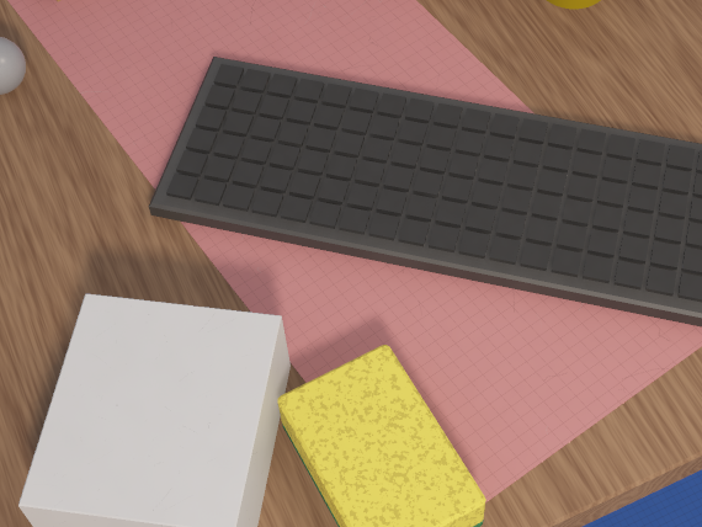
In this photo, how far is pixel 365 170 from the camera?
0.80 m

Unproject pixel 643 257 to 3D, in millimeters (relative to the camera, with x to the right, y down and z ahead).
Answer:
(177, -3, 754)

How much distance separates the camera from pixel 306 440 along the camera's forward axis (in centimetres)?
68.1

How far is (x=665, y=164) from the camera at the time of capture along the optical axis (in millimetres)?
795

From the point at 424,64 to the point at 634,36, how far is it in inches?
5.91

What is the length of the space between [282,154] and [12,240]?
18.1cm

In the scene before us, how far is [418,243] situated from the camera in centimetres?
76.8

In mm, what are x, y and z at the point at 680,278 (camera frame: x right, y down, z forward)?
(198, 9, 749)

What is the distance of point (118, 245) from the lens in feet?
2.62

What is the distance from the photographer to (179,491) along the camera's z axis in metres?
0.64

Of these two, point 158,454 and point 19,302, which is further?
point 19,302

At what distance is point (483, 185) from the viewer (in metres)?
0.79

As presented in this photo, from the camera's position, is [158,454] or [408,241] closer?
[158,454]

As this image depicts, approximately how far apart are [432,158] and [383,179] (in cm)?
3.5

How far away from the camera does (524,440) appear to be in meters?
0.71

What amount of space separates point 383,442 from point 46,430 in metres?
0.18
